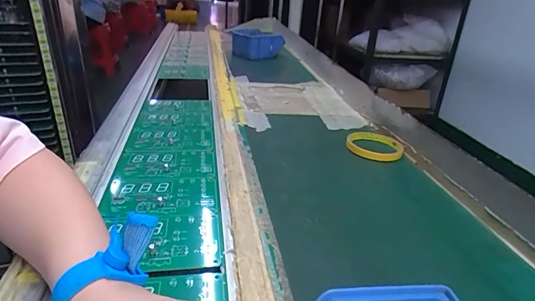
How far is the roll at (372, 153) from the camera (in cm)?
56.5
